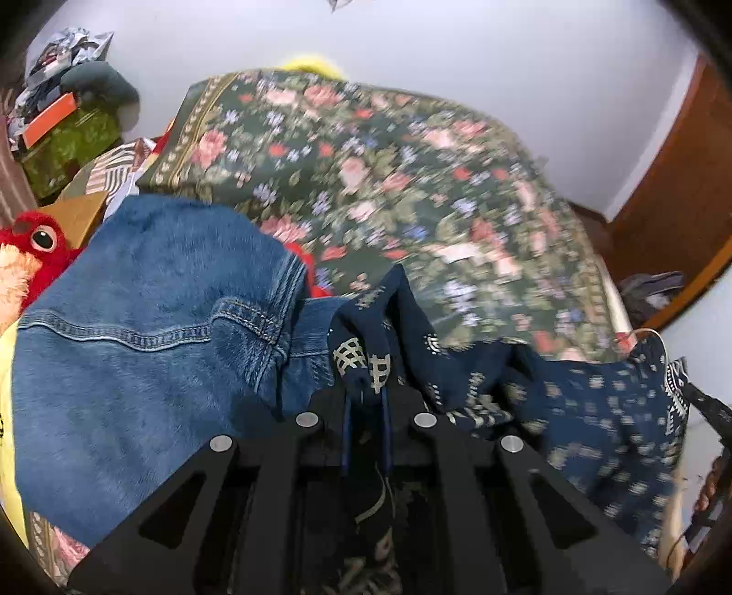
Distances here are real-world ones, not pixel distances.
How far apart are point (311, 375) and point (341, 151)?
0.302 meters

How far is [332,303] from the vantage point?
15.2 cm

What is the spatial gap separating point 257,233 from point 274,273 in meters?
0.036

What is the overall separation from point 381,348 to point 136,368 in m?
0.132

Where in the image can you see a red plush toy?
(32, 247)

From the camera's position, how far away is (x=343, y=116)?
362 millimetres

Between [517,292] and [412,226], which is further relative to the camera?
[412,226]

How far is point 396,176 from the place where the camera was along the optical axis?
1.130ft

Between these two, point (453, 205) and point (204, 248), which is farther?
point (453, 205)

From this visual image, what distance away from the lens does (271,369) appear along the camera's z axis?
0.376ft

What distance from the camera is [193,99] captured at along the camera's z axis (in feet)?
0.906

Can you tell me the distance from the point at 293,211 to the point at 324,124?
0.454 ft

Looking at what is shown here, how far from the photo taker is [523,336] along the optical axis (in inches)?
8.00

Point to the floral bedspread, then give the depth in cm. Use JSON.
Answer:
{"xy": [389, 151], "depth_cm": 36.3}

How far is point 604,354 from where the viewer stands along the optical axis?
0.742ft

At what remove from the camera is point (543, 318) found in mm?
210

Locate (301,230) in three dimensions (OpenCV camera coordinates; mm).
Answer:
(-79, -77, 327)

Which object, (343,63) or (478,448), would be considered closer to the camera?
(478,448)

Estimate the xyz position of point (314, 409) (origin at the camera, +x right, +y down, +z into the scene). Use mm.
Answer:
(-17, 38, 87)
